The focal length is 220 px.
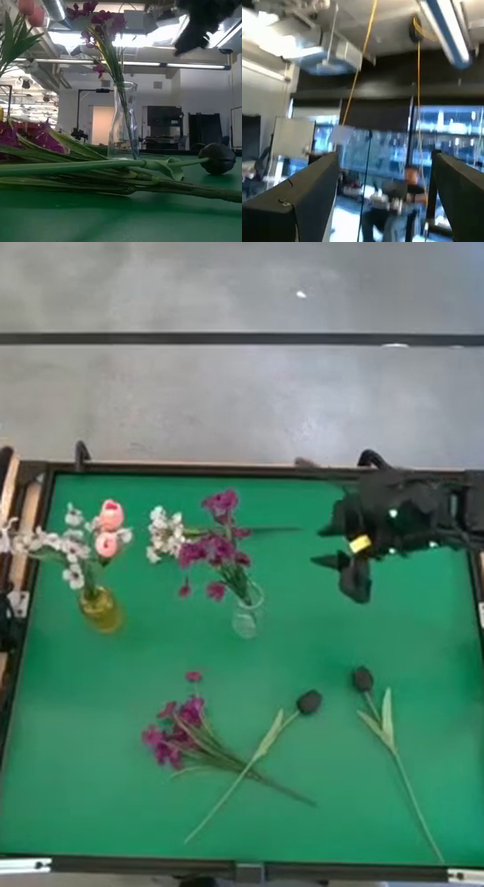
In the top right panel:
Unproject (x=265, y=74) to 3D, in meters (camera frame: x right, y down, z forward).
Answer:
(-1.856, -0.887, 4.170)

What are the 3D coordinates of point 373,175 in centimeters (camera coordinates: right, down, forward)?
(18.2, 95.1, 376.4)

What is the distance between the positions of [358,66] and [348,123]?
3.531ft

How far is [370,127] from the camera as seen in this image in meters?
3.908

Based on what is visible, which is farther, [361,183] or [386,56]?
[386,56]

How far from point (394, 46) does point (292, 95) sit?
251.4 centimetres

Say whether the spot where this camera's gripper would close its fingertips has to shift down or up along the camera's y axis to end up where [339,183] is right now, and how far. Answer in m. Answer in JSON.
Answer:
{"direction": "down", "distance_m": 0.711}

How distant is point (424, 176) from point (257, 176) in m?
3.026

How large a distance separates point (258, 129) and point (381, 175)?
2.504m

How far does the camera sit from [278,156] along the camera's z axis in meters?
4.378

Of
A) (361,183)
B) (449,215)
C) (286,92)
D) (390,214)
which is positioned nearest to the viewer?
(449,215)

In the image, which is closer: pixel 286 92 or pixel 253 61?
pixel 253 61

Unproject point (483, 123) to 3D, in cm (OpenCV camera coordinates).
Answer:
(175.1, 3.4, 309.7)

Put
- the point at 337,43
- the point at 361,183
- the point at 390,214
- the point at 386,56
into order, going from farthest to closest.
the point at 386,56, the point at 337,43, the point at 361,183, the point at 390,214

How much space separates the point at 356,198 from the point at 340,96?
7.621 feet

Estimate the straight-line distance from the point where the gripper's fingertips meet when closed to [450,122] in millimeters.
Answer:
3485

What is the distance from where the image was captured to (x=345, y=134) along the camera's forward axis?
397.9 cm

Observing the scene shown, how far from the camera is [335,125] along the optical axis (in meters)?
3.908

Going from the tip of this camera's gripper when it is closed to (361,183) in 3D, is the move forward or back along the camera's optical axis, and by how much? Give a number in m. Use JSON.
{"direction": "forward", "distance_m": 2.772}

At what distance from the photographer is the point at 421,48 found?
11.430 feet

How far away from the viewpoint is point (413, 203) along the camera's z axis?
2361 mm

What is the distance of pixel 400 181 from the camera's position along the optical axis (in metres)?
2.525

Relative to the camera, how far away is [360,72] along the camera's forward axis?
408.9 cm

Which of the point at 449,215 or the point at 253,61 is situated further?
the point at 253,61

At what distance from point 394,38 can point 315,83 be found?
2.051 meters

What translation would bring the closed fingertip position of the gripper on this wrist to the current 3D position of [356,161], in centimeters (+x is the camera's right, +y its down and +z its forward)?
(-12.7, 72.0, 385.4)

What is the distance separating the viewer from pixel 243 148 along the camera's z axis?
404.1 cm
